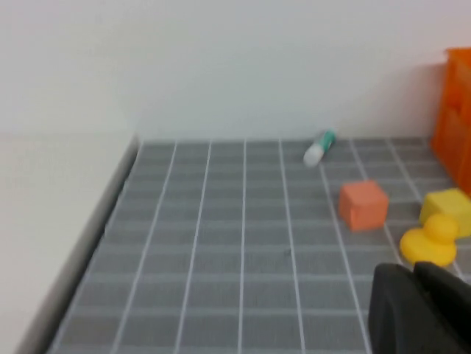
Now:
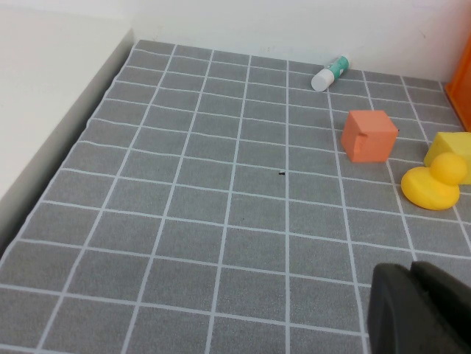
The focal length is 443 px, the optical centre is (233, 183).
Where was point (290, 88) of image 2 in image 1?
[285, 168]
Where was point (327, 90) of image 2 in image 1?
[319, 164]
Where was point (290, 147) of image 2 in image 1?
[292, 223]
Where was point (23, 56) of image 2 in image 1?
[41, 176]
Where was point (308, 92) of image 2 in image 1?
[302, 169]
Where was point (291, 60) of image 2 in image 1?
[283, 138]
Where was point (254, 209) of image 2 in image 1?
[266, 292]
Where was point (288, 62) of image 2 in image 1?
[280, 140]
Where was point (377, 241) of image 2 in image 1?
hidden
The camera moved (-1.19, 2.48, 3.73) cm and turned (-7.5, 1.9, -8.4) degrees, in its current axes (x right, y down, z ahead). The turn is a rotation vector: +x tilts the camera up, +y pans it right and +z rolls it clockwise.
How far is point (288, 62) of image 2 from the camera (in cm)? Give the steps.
In image 1: (280, 140)
Lens distortion: small
With the camera's turn undone = (280, 140) rotated by (7.5, -1.9, 8.4) degrees = (276, 87)
Parallax in y = 87 - 62 = 25 px
Pixels from centre = 87 - 183 = -96 px
Depth = (focal length * move down - pixels from centre * move ahead) / parallax = (443 * 2.48 - (-96) * 3.73) / 25 = (1098.64 - (-358.08)) / 25 = 1456.72 / 25 = 58.3 cm
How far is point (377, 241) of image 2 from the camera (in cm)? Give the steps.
In image 1: hidden, so can't triangulate
Depth by eye: about 34.8 cm
